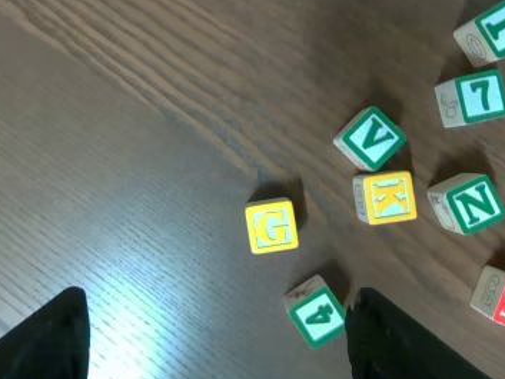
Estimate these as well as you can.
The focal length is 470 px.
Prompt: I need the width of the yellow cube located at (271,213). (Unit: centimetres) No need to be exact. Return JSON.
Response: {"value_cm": 3}

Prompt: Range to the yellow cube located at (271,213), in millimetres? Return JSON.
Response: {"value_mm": 293}

